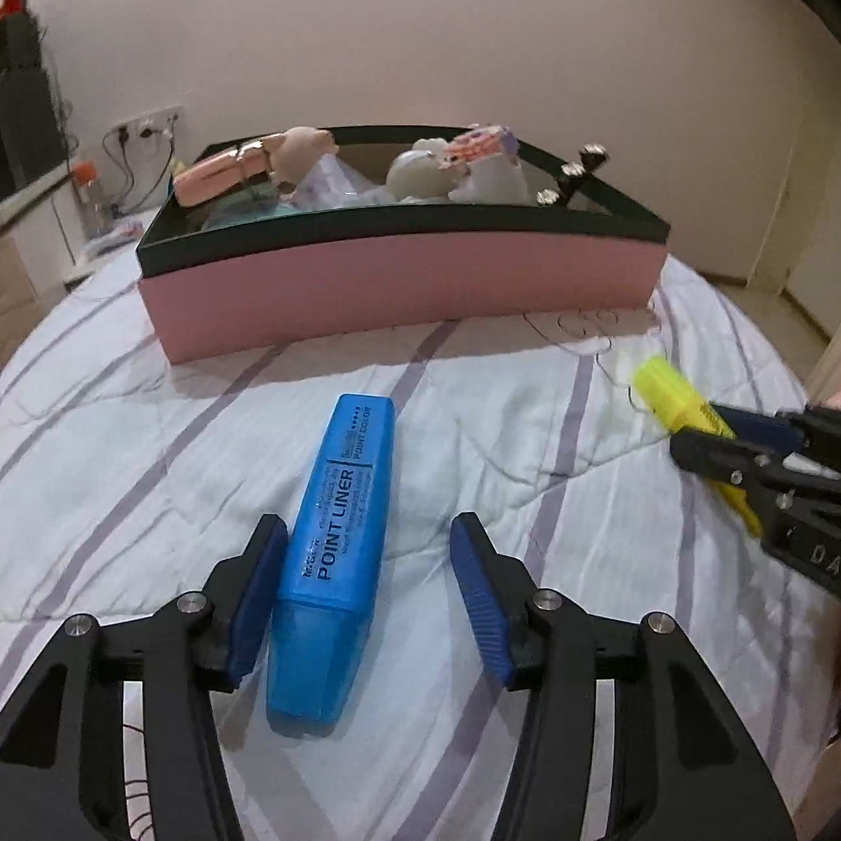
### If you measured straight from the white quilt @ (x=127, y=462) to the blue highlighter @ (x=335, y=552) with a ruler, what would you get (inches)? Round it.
Roughly 4 inches.

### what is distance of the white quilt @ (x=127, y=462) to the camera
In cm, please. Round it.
Close to 13 centimetres.

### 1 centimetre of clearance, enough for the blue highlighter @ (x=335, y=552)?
no

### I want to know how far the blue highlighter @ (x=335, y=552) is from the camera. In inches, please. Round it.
Close to 4 inches.

